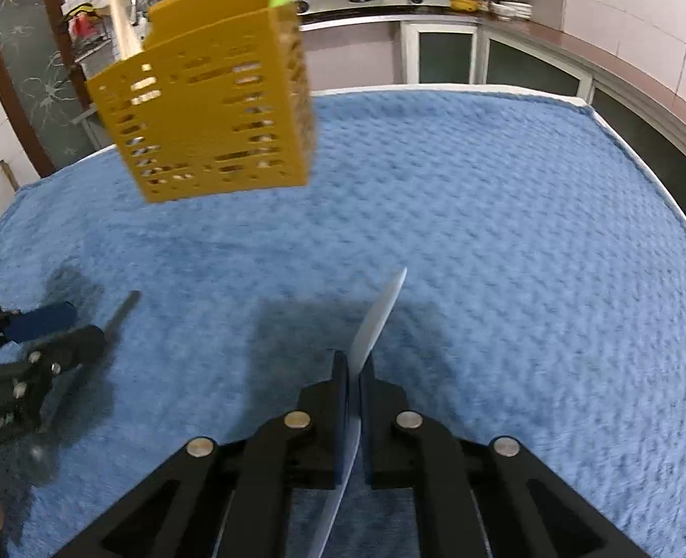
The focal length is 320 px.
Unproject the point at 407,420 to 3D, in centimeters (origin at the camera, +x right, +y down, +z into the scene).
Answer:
(1.7, 3.8, 7.7)

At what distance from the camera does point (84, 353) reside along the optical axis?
12.4cm

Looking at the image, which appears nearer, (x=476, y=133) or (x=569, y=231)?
(x=569, y=231)

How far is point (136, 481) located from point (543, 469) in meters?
0.17

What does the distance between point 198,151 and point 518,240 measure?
0.737 ft

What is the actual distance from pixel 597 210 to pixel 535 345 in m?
0.14

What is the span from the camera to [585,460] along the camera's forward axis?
0.10 m

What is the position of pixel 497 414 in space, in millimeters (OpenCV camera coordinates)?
(68, 60, 118)

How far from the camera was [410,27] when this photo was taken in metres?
0.81

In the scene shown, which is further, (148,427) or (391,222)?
(391,222)

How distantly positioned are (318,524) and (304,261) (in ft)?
0.45

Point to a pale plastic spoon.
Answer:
(375,319)

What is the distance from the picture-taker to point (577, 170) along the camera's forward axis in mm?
212

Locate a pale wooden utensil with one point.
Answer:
(123,25)

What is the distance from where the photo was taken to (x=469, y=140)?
241 millimetres

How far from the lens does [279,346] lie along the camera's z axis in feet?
0.49

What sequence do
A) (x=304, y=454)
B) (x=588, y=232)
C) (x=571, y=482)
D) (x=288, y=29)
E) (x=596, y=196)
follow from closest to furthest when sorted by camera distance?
(x=304, y=454), (x=571, y=482), (x=288, y=29), (x=588, y=232), (x=596, y=196)

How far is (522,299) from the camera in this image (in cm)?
15.0

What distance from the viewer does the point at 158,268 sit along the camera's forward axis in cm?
18.9
